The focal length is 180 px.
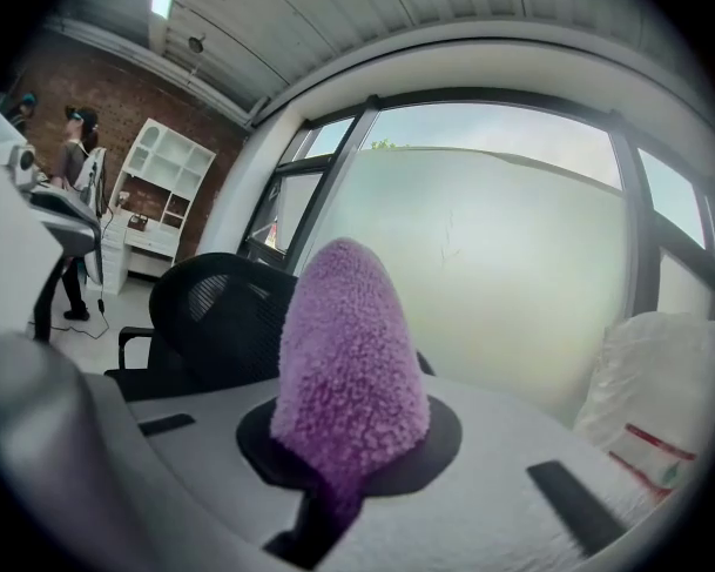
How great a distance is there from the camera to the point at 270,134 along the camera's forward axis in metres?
1.348

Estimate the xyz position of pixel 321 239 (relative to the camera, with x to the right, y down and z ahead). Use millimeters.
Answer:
(-247, -318, 1158)

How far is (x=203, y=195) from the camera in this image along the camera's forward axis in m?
1.865

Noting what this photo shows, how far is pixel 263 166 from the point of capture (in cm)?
146.5

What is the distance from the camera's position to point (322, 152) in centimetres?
145.6

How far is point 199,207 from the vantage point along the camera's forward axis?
74.03 inches

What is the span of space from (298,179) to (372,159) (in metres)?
0.855

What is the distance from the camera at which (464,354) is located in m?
0.631

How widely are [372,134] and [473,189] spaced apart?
3.067ft

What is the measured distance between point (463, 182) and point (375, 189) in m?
0.495

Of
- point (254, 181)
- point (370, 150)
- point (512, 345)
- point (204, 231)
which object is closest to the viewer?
point (512, 345)

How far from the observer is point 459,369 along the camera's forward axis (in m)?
0.630

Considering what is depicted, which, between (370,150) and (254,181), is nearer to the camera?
(370,150)

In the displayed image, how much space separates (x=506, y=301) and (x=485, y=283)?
0.108 meters

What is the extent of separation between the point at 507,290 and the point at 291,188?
1.860m

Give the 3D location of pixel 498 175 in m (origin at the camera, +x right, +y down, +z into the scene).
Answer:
(0.660, -0.503, 0.609)

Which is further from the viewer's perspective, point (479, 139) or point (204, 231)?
point (204, 231)

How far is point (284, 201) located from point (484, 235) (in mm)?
1713

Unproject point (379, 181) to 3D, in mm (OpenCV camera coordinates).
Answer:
(137, -628, 961)

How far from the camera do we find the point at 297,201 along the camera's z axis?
1466mm

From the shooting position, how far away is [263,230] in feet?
5.600

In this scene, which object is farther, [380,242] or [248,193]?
[248,193]

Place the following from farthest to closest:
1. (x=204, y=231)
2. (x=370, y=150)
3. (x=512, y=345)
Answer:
(x=204, y=231) → (x=370, y=150) → (x=512, y=345)
